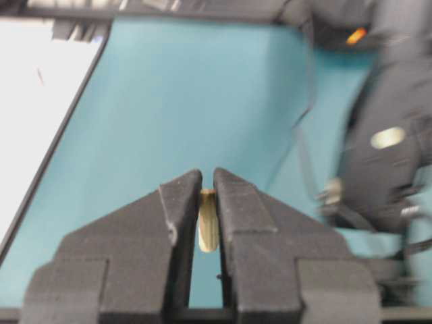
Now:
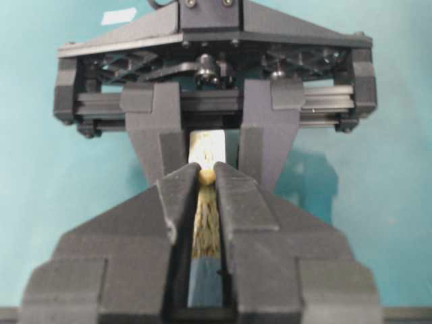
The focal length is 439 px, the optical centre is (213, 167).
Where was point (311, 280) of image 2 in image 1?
on the gripper
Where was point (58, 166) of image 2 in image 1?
out of view
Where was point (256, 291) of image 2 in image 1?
on the gripper
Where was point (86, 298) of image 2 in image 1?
on the gripper
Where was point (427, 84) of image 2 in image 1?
out of view
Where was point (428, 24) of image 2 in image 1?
out of view
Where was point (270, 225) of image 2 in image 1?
on the gripper
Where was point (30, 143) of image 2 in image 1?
out of view
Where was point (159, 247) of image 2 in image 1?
on the gripper
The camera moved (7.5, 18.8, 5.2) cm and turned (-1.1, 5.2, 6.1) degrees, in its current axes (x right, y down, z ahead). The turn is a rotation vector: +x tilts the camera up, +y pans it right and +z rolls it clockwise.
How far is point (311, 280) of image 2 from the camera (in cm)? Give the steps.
Same point in image 1: it moves with the camera, so can't triangulate
Depth ≈ 7.8 cm
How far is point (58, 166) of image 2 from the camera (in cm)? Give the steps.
Same point in image 1: out of view, so can't triangulate
Depth ≈ 26.3 cm
